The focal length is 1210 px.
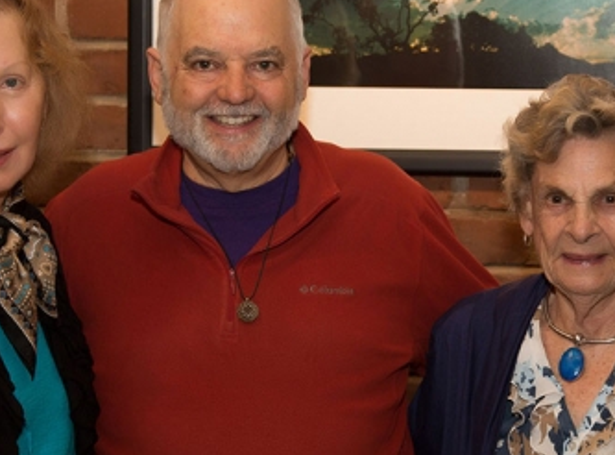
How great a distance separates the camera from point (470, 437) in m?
2.14

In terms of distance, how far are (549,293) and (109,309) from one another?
82 centimetres

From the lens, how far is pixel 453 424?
2.18m

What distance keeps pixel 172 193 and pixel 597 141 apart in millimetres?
802

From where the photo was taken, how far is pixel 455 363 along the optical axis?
223cm

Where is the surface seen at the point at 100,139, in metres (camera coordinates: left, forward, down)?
(0.49, 2.93, -0.21)

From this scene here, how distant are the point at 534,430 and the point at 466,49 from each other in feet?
3.29

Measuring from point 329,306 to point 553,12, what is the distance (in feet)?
3.08

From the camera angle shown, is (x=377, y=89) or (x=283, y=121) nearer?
(x=283, y=121)

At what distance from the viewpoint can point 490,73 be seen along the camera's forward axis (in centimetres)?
274

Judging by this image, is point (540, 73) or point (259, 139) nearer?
point (259, 139)

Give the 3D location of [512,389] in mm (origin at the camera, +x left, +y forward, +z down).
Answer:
(-366, 2142, 289)

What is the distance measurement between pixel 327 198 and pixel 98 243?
0.45 m

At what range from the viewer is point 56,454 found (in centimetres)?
199

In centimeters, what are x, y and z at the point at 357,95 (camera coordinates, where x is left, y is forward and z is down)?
(-12, 280, -31)

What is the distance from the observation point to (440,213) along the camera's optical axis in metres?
2.48

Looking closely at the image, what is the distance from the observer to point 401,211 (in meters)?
2.38

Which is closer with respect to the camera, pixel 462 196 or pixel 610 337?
pixel 610 337

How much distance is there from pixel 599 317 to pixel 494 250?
670 millimetres

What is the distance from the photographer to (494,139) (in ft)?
9.02

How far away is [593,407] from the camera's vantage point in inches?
80.7
